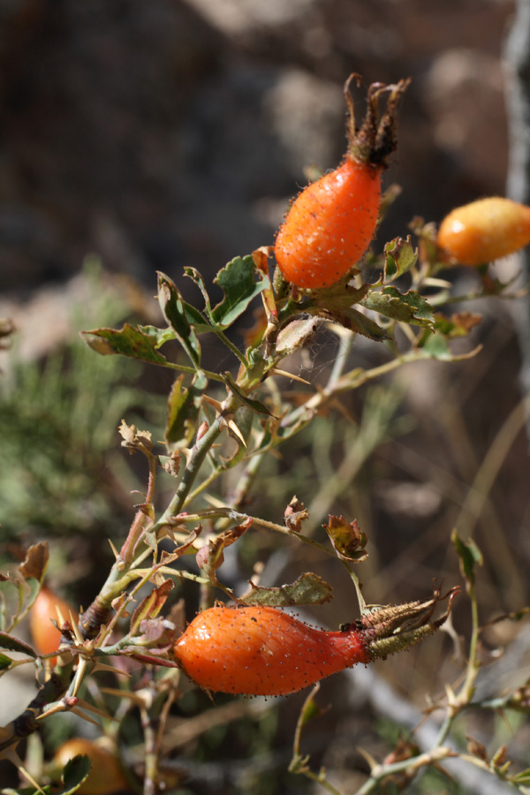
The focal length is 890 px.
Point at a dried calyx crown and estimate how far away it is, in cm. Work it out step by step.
Location: (403, 624)
Opposite edges: (365, 640), (459, 592)
Size in the image = sqrt((459 - 365)^2 + (640 - 592)^2) = 106 px
True size: about 1.0 cm
Distance from the camera = focal length * true size / size in the image = 890 * 1.0 / 106 = 8.4 cm
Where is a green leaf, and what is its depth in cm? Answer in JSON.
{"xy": [177, 317], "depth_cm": 8.7}
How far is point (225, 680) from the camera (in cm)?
8.5
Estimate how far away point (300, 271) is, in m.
0.084
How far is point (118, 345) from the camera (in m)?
0.088
